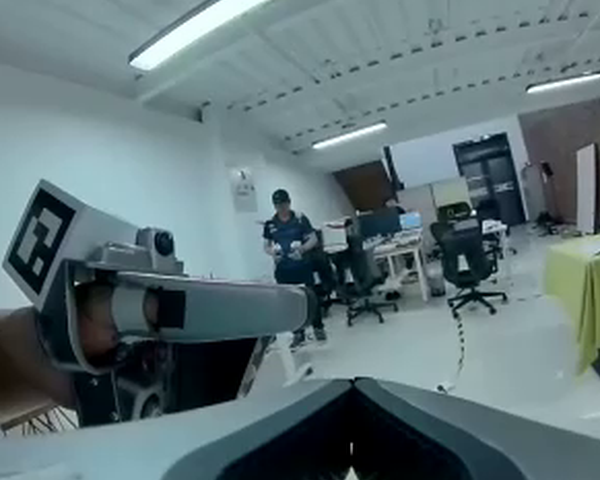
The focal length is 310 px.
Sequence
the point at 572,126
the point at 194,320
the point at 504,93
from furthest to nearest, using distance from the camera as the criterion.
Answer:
1. the point at 572,126
2. the point at 504,93
3. the point at 194,320

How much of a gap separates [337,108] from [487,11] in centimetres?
246.4

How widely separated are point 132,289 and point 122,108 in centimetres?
323.7

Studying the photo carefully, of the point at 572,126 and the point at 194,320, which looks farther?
the point at 572,126

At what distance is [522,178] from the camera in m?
5.357

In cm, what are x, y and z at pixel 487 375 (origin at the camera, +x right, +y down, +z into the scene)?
(118.2, 90.3, 170.6)

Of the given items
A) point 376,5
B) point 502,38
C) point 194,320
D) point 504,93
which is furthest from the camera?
point 504,93

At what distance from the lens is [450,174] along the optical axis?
5453 mm

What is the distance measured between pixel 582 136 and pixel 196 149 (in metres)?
6.946

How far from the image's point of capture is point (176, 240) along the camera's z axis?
10.008ft

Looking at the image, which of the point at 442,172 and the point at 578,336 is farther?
the point at 442,172

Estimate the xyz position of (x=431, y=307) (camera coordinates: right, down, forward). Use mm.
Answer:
(1511, 807, 3374)

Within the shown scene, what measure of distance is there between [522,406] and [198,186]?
3.464 meters

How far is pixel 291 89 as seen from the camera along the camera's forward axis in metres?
3.615

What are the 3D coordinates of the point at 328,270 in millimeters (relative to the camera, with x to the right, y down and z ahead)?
(374, 410, 4111)

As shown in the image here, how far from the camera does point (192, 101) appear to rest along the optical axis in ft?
11.349

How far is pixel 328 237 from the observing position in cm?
345.4

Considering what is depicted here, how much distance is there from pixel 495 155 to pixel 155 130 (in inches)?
232.58

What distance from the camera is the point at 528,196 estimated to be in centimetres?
539.3

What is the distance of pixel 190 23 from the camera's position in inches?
64.01

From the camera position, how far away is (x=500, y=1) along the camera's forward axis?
2.051 meters

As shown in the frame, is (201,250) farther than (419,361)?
Yes

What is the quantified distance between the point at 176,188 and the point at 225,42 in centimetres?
151.1
